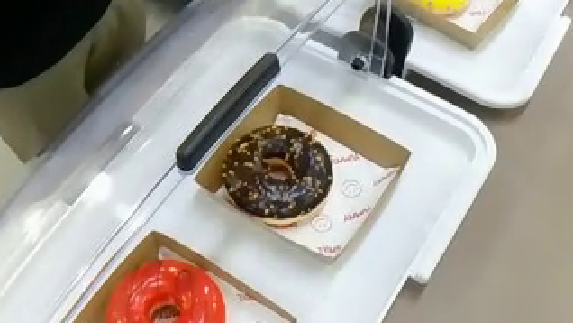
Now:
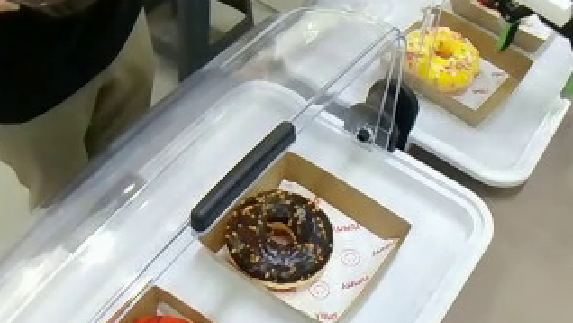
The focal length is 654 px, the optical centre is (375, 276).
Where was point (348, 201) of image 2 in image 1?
[346, 131]
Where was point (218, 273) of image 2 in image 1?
[218, 213]
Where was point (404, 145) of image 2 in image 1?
[401, 71]
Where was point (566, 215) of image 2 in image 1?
[571, 135]
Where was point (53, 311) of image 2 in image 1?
[44, 263]
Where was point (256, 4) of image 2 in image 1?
out of view
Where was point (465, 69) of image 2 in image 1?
out of view
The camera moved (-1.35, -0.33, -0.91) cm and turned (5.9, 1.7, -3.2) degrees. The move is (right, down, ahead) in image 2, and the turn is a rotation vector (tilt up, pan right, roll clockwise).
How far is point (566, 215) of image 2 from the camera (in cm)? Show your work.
In image 1: (571, 135)
Lens distortion: too large to triangulate
Depth ≈ 66.6 cm
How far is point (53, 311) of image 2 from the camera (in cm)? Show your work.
In image 1: (44, 263)
Lens distortion: too large to triangulate
Depth ≈ 32.3 cm
